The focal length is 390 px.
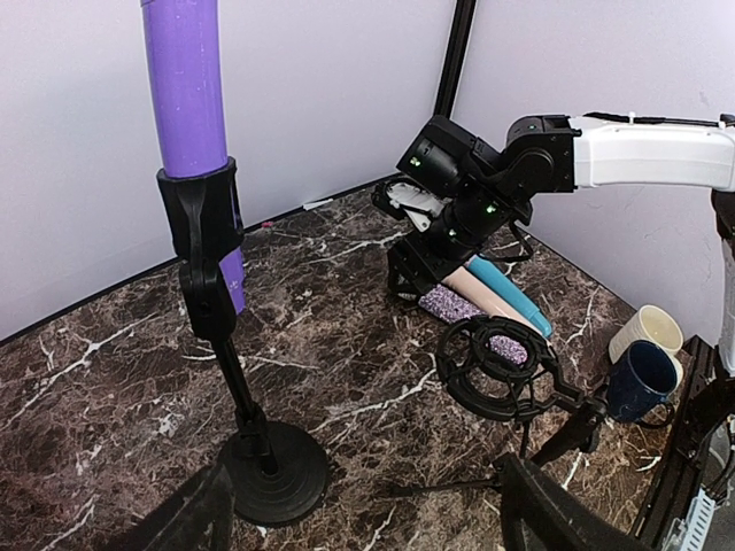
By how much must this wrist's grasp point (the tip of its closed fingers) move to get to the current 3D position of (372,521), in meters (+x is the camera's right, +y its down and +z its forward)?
(0.012, 0.185, 0.243)

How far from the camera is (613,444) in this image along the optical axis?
0.408 metres

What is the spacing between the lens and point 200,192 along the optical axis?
16.5 cm

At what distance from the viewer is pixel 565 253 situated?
767 millimetres

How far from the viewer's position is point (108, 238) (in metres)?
0.491

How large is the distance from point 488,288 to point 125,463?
1.711ft

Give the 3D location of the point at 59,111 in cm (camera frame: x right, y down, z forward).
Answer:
(-35.5, -19.6, 34.7)

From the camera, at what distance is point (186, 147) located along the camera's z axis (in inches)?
6.25

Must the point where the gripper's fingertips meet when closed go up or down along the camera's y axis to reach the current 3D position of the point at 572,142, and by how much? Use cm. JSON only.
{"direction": "up", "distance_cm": 16.8}

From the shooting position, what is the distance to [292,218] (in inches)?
26.78

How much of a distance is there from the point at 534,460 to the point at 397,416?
0.564 feet

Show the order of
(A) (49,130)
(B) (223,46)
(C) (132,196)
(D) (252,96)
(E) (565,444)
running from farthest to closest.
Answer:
(D) (252,96) → (C) (132,196) → (B) (223,46) → (A) (49,130) → (E) (565,444)

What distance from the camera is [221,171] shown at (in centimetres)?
17.0

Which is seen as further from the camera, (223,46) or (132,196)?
(132,196)

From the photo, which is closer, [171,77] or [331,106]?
[171,77]

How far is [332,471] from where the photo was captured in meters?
0.370

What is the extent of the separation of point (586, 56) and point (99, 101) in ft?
2.561

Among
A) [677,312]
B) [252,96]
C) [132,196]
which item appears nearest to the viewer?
[132,196]

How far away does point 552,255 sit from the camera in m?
0.696

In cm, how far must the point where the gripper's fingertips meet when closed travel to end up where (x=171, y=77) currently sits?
16.8

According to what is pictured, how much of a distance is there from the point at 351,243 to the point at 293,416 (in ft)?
1.042

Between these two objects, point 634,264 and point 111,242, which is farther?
point 634,264

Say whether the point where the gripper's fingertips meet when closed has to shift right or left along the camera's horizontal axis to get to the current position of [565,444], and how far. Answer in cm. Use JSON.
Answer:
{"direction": "right", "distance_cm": 15.8}

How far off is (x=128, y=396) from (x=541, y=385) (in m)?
0.520

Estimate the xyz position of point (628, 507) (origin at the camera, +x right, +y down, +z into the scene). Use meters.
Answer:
(0.329, 0.280, 0.341)

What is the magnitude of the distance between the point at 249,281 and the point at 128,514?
35.5cm

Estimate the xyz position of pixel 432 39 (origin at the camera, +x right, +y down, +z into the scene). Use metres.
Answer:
(0.154, -0.488, 0.701)
